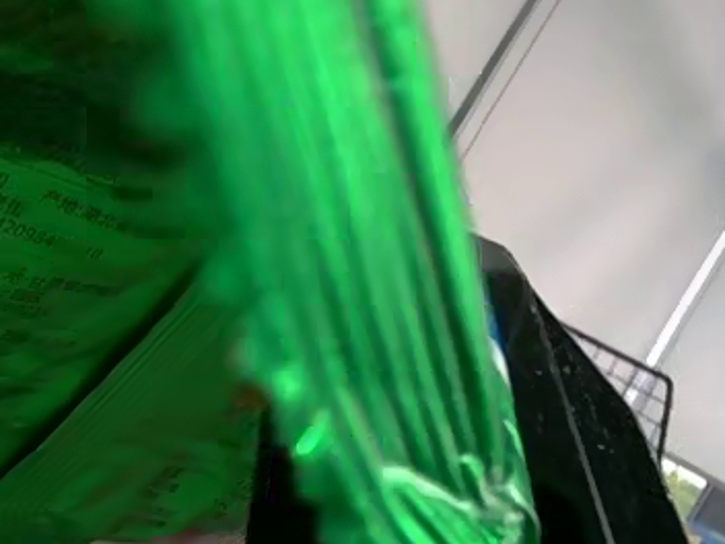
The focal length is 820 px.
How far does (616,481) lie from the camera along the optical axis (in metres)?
0.069

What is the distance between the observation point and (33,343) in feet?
0.365

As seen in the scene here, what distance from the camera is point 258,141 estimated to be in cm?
6.0

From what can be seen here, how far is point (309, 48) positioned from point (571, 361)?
1.52 inches

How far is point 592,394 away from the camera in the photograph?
75mm

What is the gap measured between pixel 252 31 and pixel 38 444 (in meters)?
0.094

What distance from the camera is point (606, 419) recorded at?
0.074 metres

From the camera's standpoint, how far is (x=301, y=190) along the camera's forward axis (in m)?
0.061

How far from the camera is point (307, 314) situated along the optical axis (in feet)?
0.207

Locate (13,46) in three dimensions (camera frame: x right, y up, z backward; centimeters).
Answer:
(-3.6, 2.3, -8.2)

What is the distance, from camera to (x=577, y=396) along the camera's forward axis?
0.241ft

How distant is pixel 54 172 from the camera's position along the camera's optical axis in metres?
0.094

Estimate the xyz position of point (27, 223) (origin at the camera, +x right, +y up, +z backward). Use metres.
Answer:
(-0.041, 0.006, -0.098)

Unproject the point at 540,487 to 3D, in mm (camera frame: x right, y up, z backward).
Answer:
(15, -18, -69)
